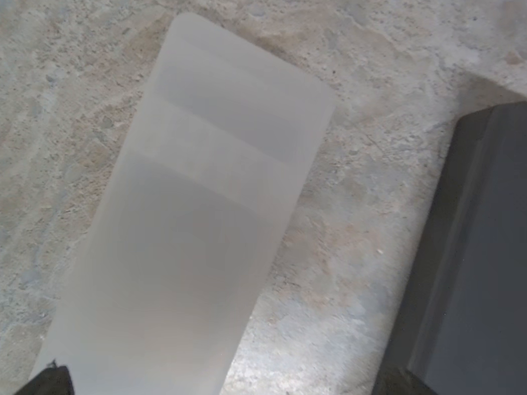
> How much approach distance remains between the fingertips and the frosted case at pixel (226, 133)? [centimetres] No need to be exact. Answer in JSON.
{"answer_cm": 5}
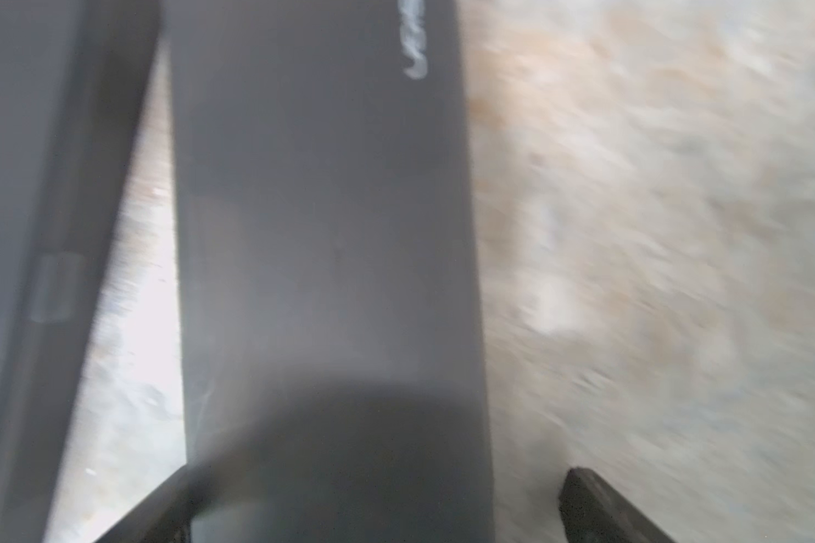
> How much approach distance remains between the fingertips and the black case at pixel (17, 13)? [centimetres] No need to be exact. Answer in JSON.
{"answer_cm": 6}
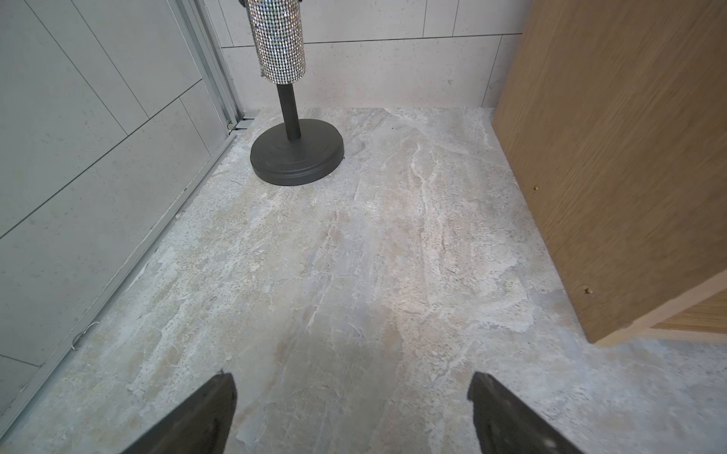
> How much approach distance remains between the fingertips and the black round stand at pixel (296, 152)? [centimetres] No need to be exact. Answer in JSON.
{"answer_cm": 24}
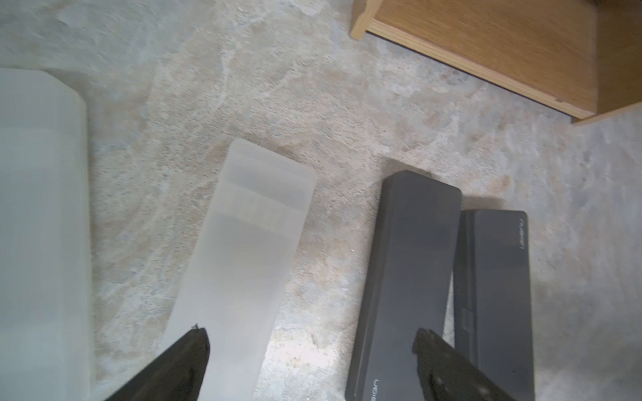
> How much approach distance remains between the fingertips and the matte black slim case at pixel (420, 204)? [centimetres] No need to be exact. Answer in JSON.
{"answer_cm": 11}
